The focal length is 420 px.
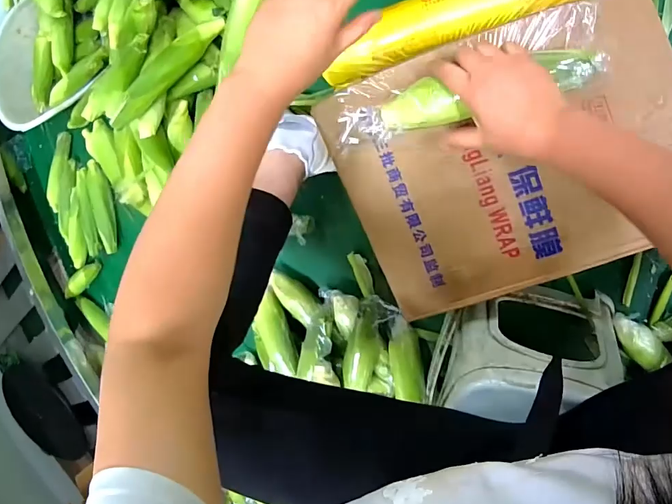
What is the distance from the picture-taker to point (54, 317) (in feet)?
3.178

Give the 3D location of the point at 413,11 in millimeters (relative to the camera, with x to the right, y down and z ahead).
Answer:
(98, -335, 511)

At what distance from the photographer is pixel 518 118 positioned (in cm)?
32.8

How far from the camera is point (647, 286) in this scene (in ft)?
1.884

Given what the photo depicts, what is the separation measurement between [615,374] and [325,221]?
53.2 centimetres

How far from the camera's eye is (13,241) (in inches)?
36.29

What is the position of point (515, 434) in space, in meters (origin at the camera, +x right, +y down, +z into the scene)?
(0.160, 0.167, 0.334)

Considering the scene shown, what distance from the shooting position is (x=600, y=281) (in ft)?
1.959

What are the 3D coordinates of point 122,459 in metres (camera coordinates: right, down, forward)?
(-0.134, 0.123, 0.212)

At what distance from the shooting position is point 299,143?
0.619 metres

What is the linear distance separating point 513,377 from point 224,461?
0.322 metres

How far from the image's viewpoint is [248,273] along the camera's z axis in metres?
0.523

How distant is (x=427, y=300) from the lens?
1.711ft

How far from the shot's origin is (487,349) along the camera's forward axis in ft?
1.583
